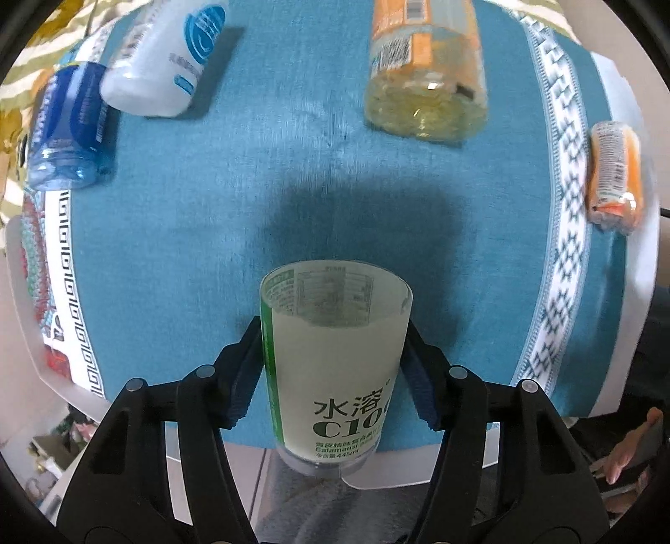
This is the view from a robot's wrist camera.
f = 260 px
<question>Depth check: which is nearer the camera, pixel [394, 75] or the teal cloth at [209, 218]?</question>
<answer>Pixel [394, 75], I think.</answer>
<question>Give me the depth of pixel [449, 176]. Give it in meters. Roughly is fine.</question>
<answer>I'd say 0.14 m.</answer>
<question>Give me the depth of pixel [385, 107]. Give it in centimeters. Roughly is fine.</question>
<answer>10 cm.</answer>
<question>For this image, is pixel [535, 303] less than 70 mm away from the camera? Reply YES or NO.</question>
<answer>NO</answer>
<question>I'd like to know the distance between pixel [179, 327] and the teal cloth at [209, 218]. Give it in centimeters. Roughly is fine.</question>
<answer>Estimated: 8 cm.</answer>
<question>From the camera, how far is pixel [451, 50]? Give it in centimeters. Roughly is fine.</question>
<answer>I'd estimate 7 cm.</answer>
